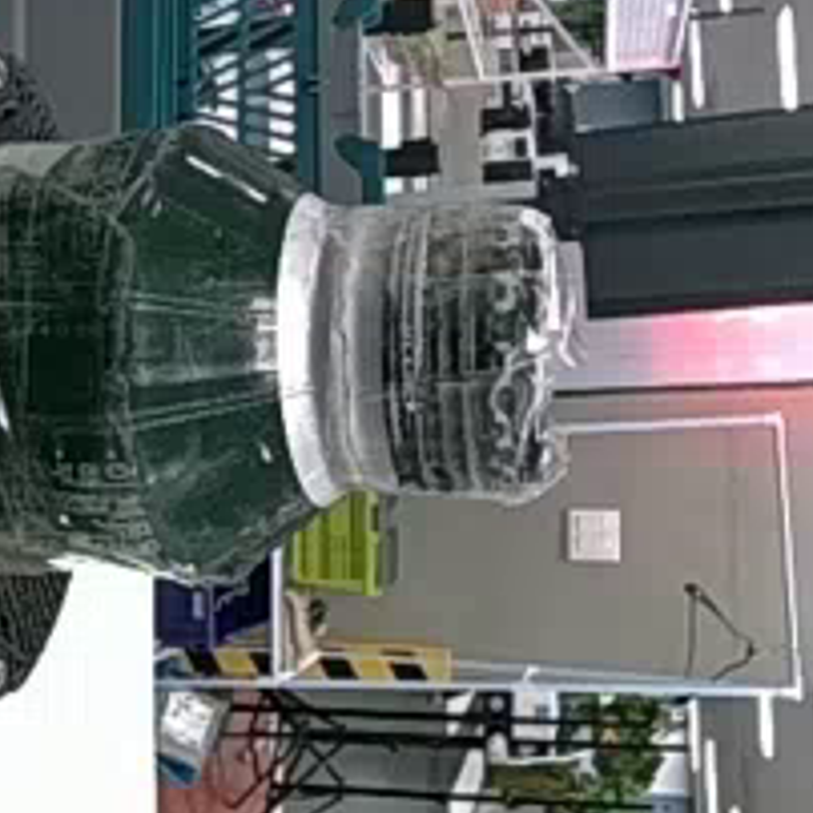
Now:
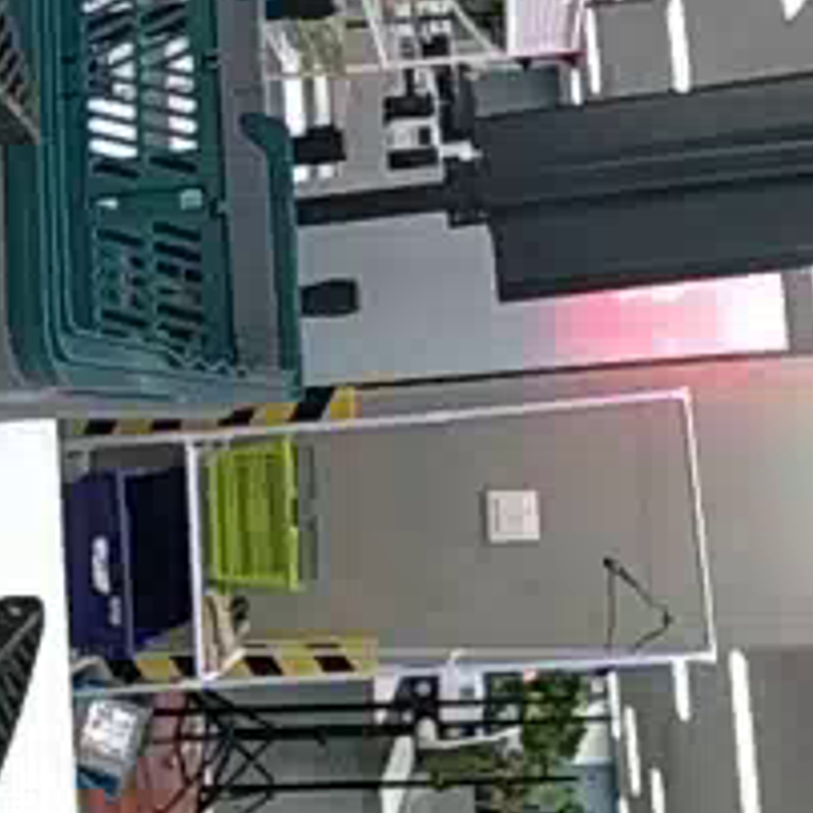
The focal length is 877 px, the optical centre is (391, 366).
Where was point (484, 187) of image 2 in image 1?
[578, 203]
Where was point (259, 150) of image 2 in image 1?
[354, 171]
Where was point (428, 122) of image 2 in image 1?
[525, 134]
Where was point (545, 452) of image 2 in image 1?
[629, 473]
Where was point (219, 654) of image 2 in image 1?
[295, 654]
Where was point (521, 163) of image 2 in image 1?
[618, 179]
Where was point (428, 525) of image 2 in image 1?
[508, 539]
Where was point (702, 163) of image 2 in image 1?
[805, 184]
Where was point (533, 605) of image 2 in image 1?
[611, 627]
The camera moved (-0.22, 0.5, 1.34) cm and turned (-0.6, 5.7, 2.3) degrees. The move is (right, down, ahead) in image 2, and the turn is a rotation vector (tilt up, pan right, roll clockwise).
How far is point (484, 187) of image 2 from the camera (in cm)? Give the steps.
In image 1: (578, 203)
Lens distortion: small
Without the rotation = (578, 203) rotated by (0.6, -5.7, -2.3) degrees = (482, 191)
Disparity in y = 191 - 187 = 4 px, too small to triangulate
Depth ≈ 146.1 cm
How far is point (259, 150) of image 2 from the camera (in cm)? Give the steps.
In image 1: (354, 171)
Lens distortion: small
Without the rotation = (354, 171) rotated by (0.6, -5.7, -2.3) degrees = (258, 163)
Disparity in y = 163 - 150 = 13 px
Pixels from centre = 163 - 366 = -203 px
Depth = (focal length * move down - pixels from centre * move ahead) / disparity = (877 * 0.5 - (-203) * 1.34) / 13 = (438.5 - (-272.02)) / 13 = 710.52 / 13 = 54.7 cm
